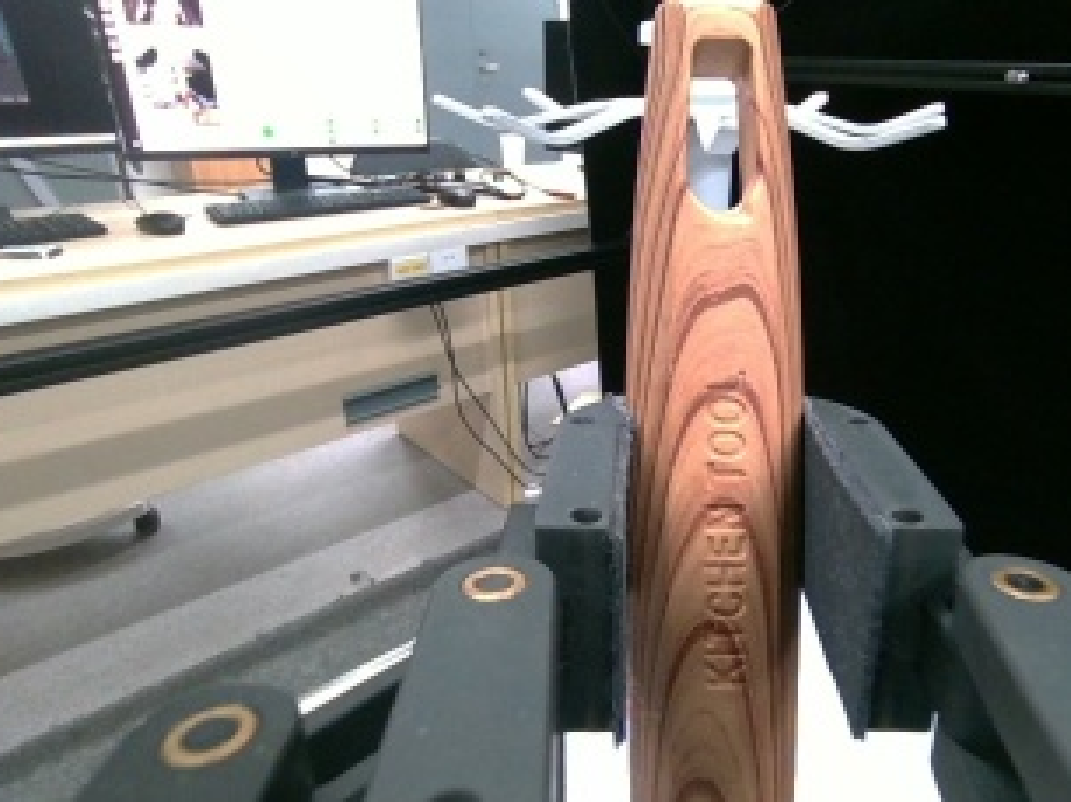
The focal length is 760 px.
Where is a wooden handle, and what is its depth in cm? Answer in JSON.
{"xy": [712, 295], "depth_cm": 9.8}
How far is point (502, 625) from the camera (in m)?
0.065
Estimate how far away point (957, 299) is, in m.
1.120
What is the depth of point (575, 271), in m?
1.366
